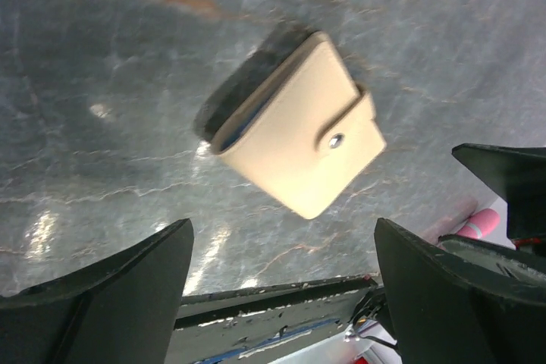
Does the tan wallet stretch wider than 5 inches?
no
